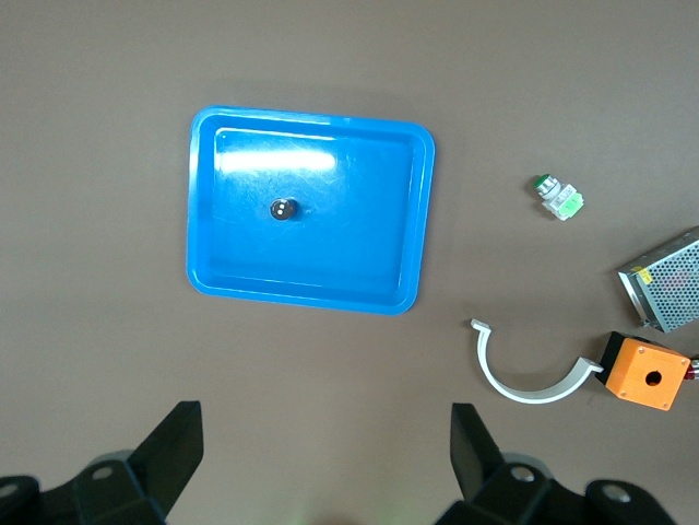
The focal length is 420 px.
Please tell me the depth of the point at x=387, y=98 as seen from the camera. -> Roughly 22.8 inches
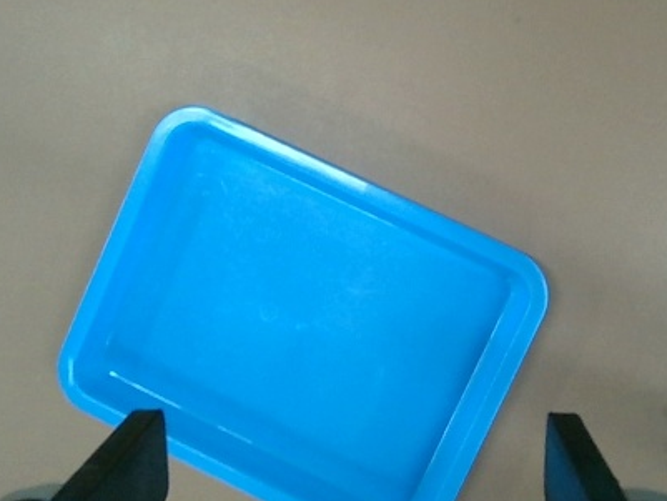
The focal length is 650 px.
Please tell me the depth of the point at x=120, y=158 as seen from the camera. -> Roughly 21.6 inches
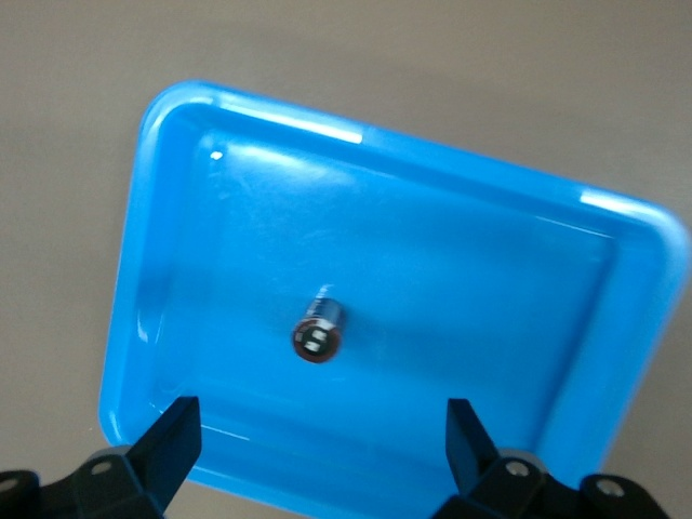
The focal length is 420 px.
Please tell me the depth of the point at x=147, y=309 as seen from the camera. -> Roughly 11.3 inches
